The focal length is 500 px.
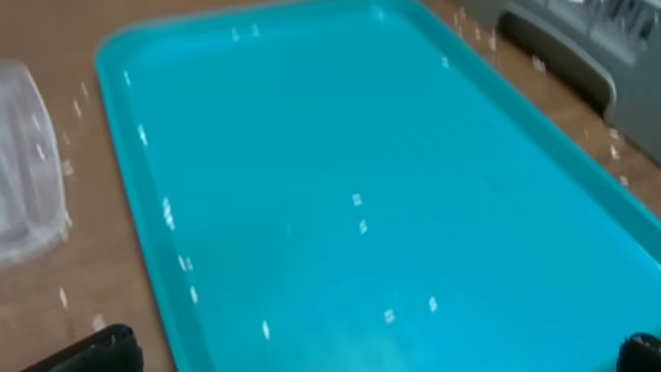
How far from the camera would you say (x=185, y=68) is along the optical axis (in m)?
0.423

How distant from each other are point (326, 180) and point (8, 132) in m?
0.216

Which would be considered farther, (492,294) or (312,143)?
(312,143)

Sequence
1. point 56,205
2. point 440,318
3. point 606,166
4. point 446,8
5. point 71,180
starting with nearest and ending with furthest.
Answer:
point 440,318
point 56,205
point 71,180
point 606,166
point 446,8

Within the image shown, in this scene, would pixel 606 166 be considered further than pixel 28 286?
Yes

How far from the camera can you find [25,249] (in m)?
0.300

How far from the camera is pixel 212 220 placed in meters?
0.320

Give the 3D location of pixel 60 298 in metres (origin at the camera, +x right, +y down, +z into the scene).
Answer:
(-0.143, 0.060, 0.282)

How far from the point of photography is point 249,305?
28.0 centimetres

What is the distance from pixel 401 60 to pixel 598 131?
0.599ft

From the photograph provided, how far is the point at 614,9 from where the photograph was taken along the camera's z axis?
0.386 metres

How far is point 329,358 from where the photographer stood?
10.23 inches

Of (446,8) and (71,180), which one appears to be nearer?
(71,180)

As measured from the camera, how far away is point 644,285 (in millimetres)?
295

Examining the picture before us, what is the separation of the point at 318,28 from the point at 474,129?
18.5 centimetres

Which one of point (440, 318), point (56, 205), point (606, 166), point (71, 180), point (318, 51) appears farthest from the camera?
point (318, 51)

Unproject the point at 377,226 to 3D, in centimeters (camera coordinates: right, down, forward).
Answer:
(3.1, 2.6, 31.9)

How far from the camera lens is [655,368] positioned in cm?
7.9

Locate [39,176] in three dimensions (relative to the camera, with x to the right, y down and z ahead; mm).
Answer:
(-182, -7, 333)

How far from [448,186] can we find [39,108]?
29.5 centimetres

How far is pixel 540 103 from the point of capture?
42.4cm

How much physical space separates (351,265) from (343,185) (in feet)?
0.215

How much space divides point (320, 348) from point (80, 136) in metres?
0.233
